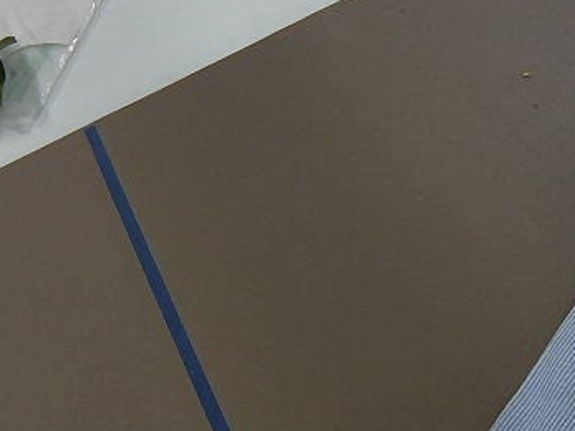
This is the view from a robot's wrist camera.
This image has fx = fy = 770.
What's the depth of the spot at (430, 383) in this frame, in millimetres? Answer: Roughly 478 millimetres
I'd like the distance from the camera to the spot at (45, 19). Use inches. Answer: Roughly 34 inches
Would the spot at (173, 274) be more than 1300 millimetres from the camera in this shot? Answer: No
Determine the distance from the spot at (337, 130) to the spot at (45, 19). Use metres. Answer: Roughly 0.42 metres
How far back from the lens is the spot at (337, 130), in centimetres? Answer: Roughly 59 centimetres
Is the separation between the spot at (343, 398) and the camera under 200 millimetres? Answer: No
